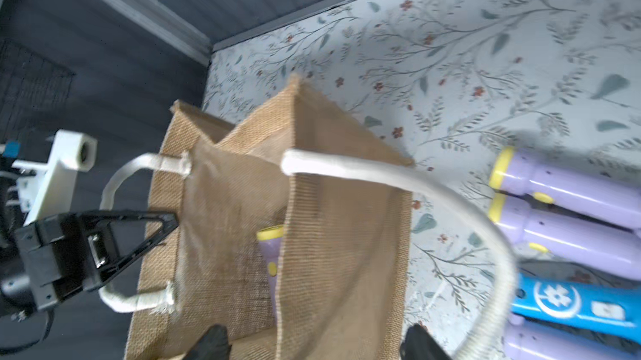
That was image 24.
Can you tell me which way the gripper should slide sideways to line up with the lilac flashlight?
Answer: Right
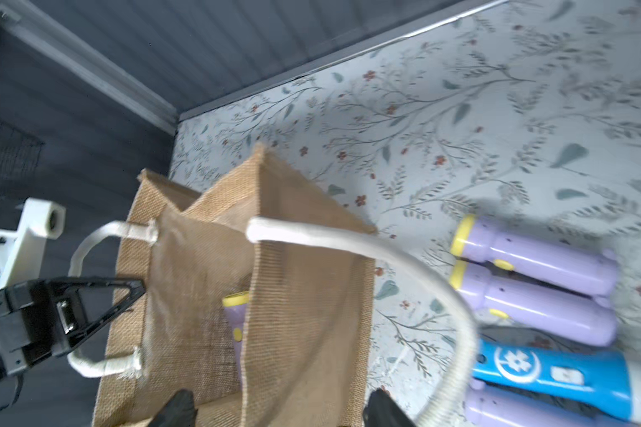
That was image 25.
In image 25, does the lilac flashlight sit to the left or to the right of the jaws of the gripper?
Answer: Right
